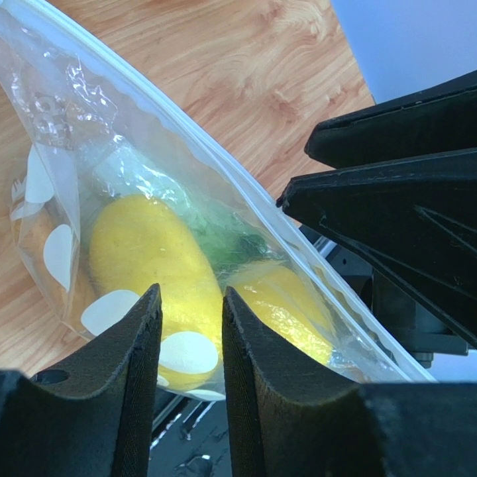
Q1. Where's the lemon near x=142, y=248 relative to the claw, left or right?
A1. The side of the gripper that the lemon near x=142, y=248 is on is the left.

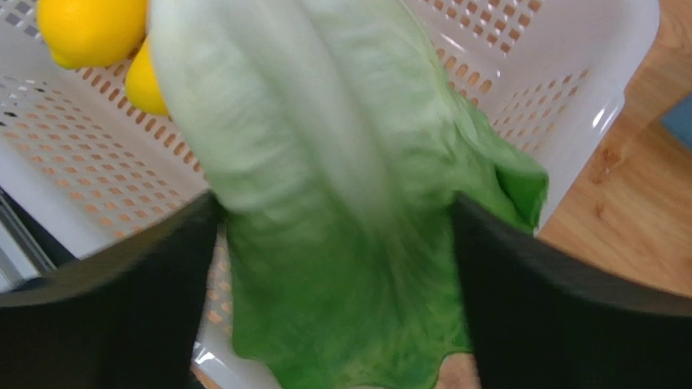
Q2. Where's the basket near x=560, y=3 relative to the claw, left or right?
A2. The side of the gripper that the basket near x=560, y=3 is on is the right.

